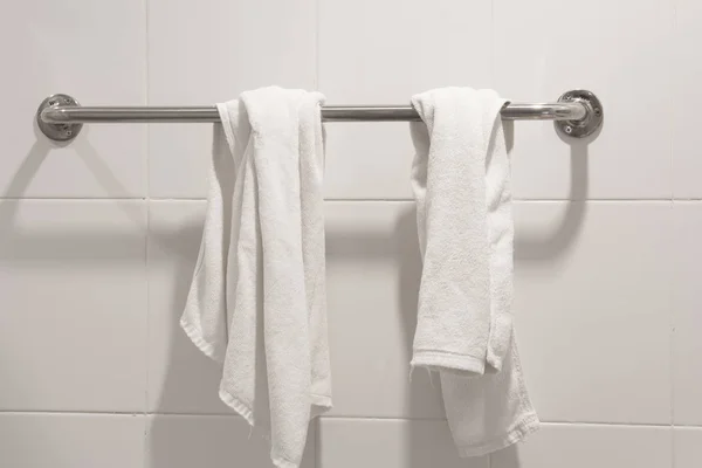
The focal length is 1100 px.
> Can I get the width of the white tile located at (596, 309)? [feet]
0.6
> From the camera, how far is the chrome towel bar located at (74, 114)? [feet]
4.1
> How far does the chrome towel bar located at (74, 114) extend at its longest? [feet]
2.1
> Give an estimate of the overall length of the white tile located at (596, 309). [feet]
0.8
